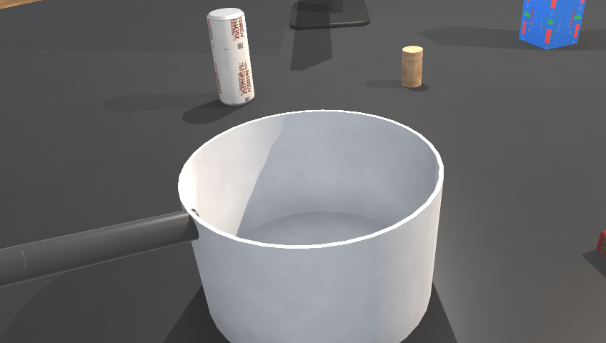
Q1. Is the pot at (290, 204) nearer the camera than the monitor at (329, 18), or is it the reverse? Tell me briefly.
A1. The pot.

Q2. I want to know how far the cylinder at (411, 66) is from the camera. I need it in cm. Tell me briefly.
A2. Depth: 79.6 cm.

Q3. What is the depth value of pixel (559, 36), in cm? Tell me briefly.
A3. 90.6 cm, roughly.

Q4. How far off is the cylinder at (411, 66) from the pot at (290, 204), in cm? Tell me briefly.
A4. About 36.6 cm, straight-line.

